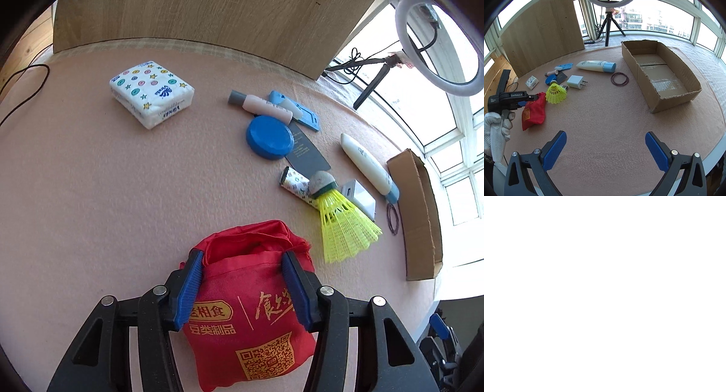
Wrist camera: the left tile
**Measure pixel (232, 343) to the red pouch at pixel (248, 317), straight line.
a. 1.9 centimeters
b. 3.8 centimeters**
a

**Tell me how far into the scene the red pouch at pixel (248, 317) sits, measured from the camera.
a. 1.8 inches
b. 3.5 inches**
b

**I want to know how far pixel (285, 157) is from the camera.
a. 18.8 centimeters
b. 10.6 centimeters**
a

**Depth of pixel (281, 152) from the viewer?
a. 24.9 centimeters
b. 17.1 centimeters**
b

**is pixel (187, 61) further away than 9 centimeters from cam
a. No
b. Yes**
b

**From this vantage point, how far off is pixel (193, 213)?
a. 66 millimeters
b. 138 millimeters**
b

